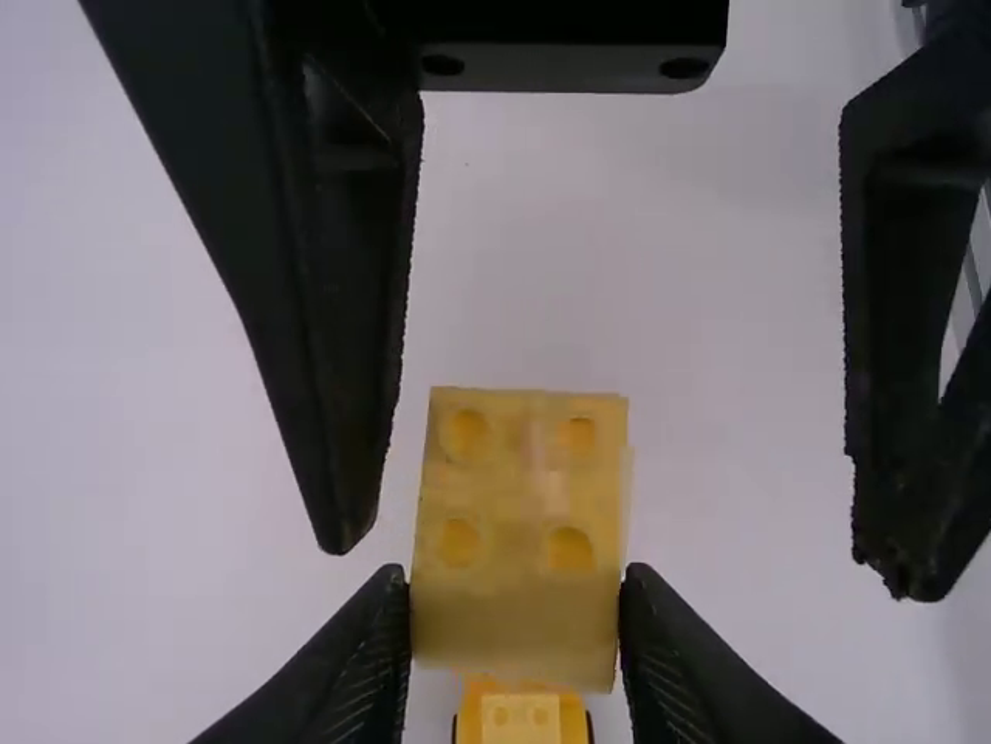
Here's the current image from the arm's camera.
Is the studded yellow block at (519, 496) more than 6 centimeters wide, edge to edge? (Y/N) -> N
